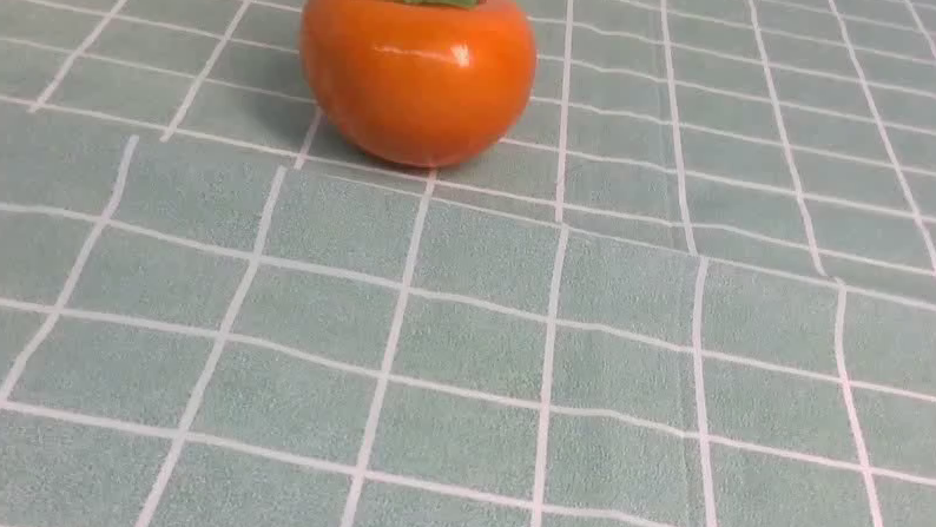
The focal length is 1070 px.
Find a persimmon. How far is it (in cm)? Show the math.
Pixel: (419, 66)
Endpoints: (304, 72), (535, 72)
Span in pixels = 535 - 304 = 231 px
Physical span ≈ 8.0 cm
Distance = focal length * physical span / span in pixels = 1070 * 8.0 / 231 = 37.1 cm
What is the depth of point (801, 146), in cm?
45.1
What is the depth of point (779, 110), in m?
0.473
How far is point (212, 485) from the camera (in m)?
0.270
